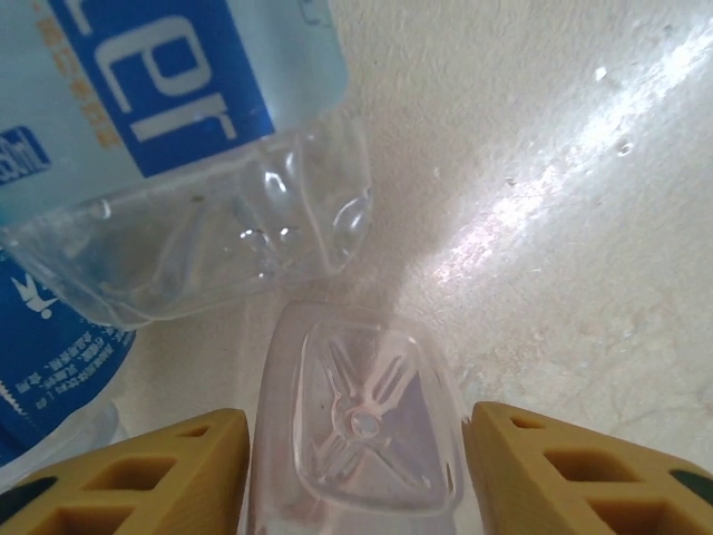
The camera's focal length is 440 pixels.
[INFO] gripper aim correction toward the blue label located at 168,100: 19 mm left, 68 mm up
